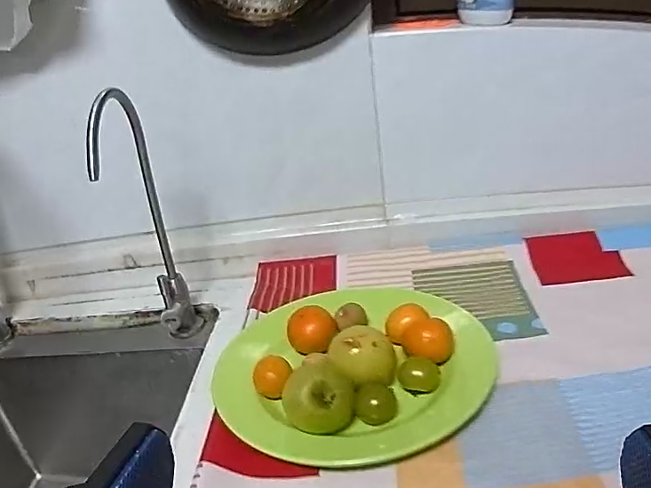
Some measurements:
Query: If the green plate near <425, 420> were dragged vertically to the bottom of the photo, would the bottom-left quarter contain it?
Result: no
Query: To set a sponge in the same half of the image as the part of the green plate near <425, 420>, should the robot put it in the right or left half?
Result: right
